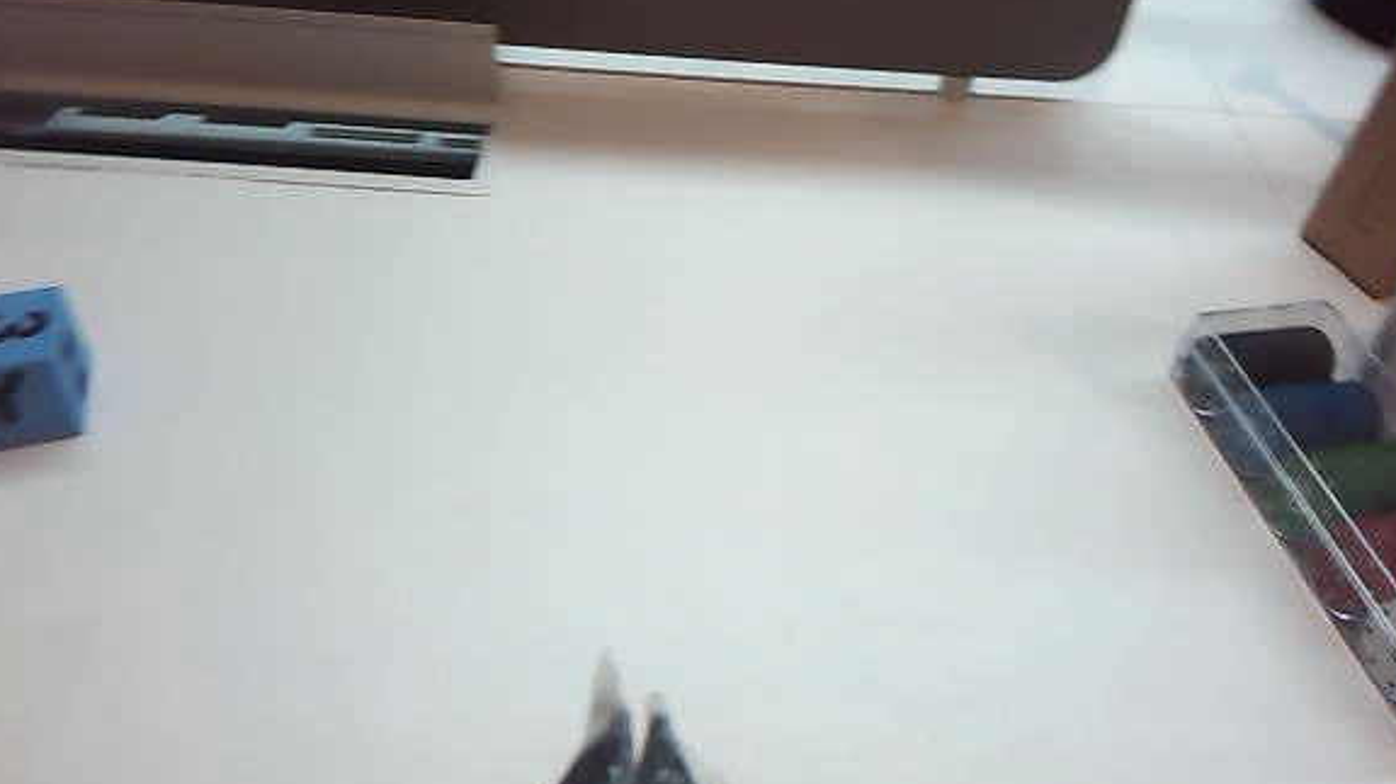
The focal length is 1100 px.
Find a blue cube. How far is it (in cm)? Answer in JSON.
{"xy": [18, 372], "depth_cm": 48.2}
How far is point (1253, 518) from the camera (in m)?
0.524
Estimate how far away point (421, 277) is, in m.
0.615
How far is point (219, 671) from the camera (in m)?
0.431
